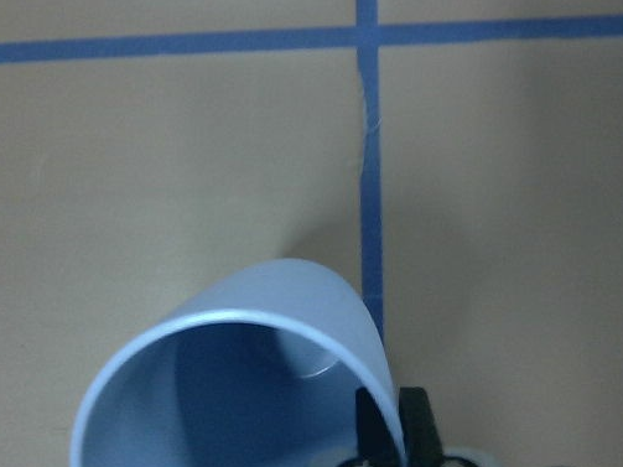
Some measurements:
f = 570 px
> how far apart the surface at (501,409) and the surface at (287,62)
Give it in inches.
Roughly 7.7 in.
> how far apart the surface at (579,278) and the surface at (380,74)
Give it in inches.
Roughly 5.3 in.
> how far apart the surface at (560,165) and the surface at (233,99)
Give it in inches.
Roughly 6.3 in.
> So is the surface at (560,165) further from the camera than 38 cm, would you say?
No
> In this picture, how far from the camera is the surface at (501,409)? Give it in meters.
The depth is 0.272 m.
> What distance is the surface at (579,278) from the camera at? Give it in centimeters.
The surface at (579,278) sits about 26.6 cm away.
